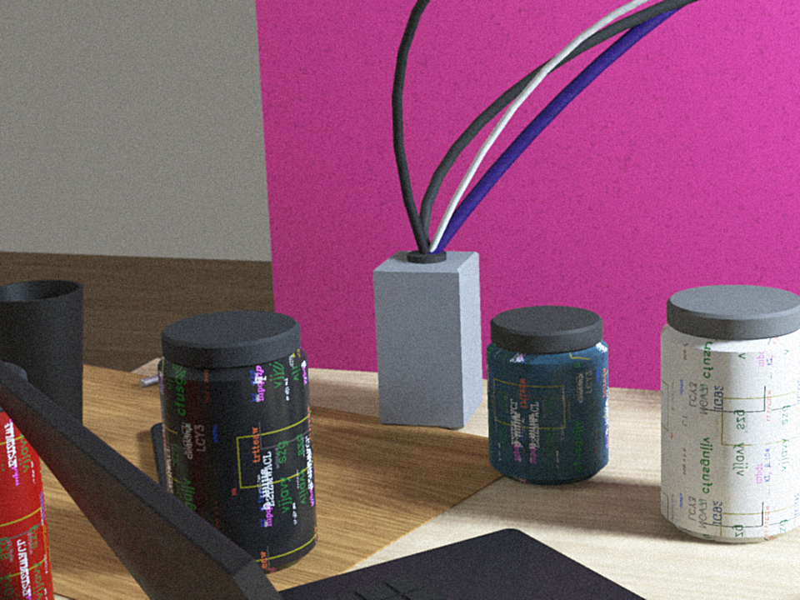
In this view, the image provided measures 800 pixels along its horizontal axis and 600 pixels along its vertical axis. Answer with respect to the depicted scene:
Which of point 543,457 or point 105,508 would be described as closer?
point 105,508

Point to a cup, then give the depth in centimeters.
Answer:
(46, 337), 105.8 centimeters

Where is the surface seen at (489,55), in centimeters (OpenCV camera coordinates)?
(8.7, -23.8, 142.4)

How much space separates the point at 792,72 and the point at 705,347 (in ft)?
1.89

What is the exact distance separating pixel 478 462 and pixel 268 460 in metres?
0.23

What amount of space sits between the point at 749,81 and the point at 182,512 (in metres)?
1.01

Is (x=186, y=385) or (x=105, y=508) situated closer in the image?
(x=105, y=508)

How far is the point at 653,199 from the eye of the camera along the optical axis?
140.2 centimetres

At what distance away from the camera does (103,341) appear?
4.90 meters

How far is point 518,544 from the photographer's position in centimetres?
84.2

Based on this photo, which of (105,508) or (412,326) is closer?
(105,508)

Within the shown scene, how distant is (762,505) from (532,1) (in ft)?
2.25

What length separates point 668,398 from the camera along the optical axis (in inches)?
34.09

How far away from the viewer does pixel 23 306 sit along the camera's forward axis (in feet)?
3.44

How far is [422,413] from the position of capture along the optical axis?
1085mm

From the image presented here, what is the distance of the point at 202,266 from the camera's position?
6021 millimetres

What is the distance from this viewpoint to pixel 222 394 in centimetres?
80.7

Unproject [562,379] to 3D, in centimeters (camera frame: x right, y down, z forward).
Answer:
(10.4, 5.1, 93.9)
